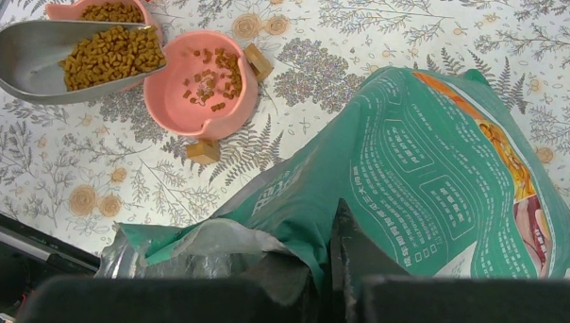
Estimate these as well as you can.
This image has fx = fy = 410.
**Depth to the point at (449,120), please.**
21.9cm

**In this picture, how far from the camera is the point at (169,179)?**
52.1cm

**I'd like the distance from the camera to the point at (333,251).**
9.6cm

